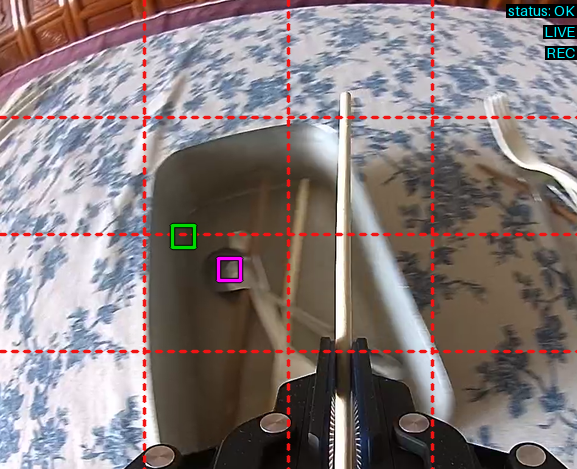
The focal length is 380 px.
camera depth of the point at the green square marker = 25.6 centimeters
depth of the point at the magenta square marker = 23.7 centimeters
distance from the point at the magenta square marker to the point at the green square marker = 4.5 centimeters
